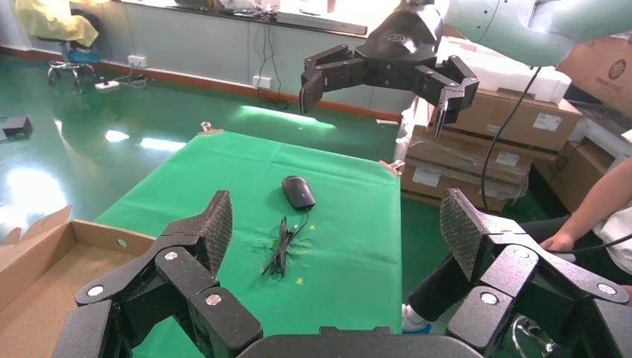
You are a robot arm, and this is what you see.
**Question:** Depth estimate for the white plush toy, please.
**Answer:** This photo doesn't show any white plush toy.

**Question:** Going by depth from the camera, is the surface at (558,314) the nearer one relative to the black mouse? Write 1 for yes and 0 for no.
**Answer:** 1

